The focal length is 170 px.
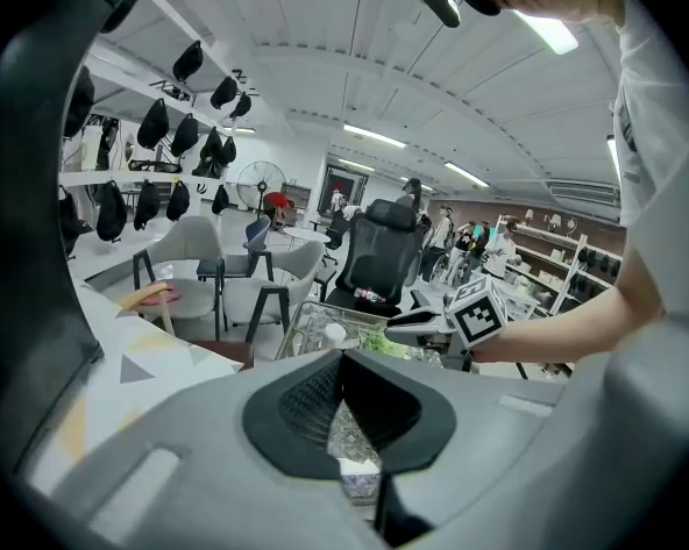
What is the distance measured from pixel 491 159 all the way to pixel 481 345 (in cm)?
431.7

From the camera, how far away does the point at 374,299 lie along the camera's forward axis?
50.05 inches

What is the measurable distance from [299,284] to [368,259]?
1.904 feet

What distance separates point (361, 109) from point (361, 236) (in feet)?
10.08

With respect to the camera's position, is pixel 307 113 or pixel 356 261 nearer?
pixel 356 261

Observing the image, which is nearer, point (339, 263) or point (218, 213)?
point (218, 213)

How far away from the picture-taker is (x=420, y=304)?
0.93m

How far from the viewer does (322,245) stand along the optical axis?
983 mm

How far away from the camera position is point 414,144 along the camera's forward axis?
328.2 centimetres

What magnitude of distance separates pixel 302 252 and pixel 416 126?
3396 millimetres

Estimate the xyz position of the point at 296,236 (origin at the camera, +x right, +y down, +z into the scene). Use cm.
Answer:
(-44.2, -35.0, 154.1)

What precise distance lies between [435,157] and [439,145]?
1.814 feet

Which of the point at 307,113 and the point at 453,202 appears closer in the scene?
the point at 307,113

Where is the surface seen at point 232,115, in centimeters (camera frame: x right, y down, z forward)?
(-93.1, -130.9, 96.2)

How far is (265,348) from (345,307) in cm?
72.0

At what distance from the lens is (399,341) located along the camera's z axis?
0.29 m

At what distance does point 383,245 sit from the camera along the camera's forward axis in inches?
46.99

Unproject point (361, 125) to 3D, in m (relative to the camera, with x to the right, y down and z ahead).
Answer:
(0.385, -3.265, 3.060)

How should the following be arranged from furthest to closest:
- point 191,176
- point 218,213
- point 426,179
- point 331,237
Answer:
point 426,179
point 331,237
point 218,213
point 191,176

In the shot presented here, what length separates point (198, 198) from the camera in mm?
1344

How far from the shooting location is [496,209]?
355.7 cm

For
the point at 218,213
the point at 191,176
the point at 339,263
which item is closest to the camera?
the point at 191,176

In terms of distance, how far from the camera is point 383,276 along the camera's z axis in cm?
124.4
